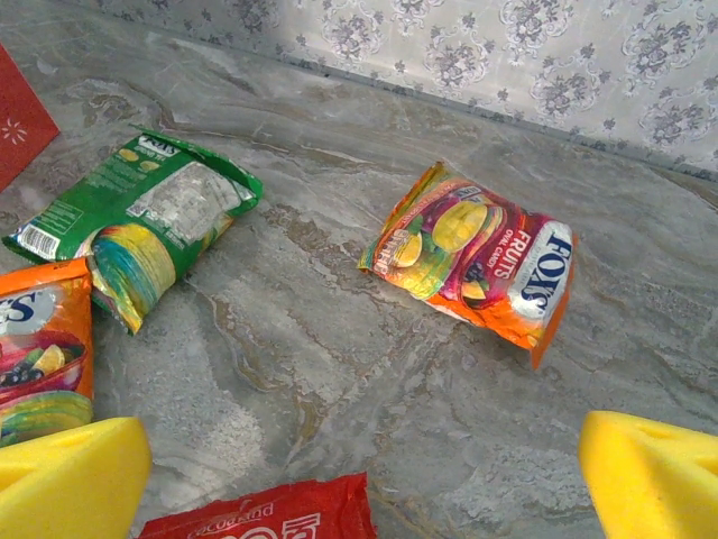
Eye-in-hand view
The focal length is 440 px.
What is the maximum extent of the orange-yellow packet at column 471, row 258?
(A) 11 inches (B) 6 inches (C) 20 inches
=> (B)
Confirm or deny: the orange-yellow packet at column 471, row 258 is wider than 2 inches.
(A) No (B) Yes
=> (B)
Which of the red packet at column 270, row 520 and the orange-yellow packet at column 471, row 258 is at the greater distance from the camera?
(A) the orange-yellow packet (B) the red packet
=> (A)
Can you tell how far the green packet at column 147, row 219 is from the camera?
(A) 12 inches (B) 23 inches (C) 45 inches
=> (A)
